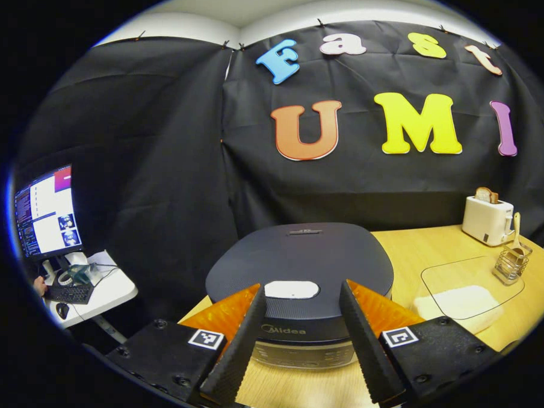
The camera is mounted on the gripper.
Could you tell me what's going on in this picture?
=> A robot gripper faces a dark Midea kitchen appliance on a wooden table, with colourful letters on a black curtain behind it and a computer desk off to the left.
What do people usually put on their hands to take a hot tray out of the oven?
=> Oven mitts.
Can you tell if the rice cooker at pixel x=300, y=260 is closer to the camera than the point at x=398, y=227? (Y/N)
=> Y.
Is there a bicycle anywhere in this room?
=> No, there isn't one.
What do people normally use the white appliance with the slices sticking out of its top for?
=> It is used for toasting slices of bread.
